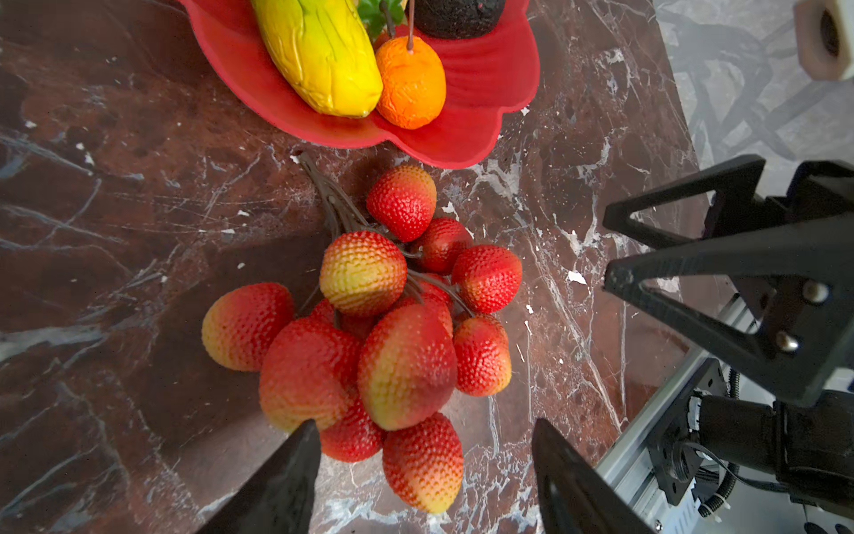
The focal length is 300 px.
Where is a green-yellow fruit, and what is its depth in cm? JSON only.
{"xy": [312, 32], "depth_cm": 14.1}
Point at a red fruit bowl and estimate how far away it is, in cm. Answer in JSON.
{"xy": [490, 63], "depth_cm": 23.1}
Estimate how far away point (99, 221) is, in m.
0.130
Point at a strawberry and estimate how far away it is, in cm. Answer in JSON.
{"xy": [401, 197], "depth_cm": 16.3}
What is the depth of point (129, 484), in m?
0.124
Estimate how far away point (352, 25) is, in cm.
15.2
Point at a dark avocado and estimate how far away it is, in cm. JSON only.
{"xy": [446, 19], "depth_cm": 20.9}
